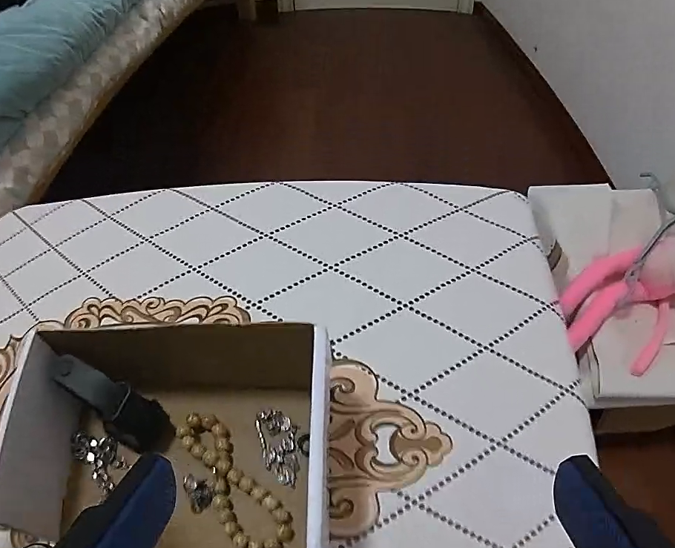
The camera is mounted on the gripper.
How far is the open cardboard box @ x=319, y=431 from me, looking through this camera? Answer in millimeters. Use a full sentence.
The camera sees the open cardboard box @ x=319, y=431 at a depth of 191 mm.
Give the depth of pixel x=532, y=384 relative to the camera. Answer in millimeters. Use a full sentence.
Along the camera's viewing axis, pixel x=532, y=384 is 276 mm out.
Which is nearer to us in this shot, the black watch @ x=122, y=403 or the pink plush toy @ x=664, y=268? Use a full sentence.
Between the black watch @ x=122, y=403 and the pink plush toy @ x=664, y=268, the lens is nearest to the black watch.
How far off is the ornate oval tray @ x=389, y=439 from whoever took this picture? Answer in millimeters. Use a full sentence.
The ornate oval tray @ x=389, y=439 appears at a camera distance of 258 mm.
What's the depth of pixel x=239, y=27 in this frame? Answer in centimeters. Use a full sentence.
Measured from the camera, pixel x=239, y=27 is 185.5 cm away.
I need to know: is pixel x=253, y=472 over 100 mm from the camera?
yes
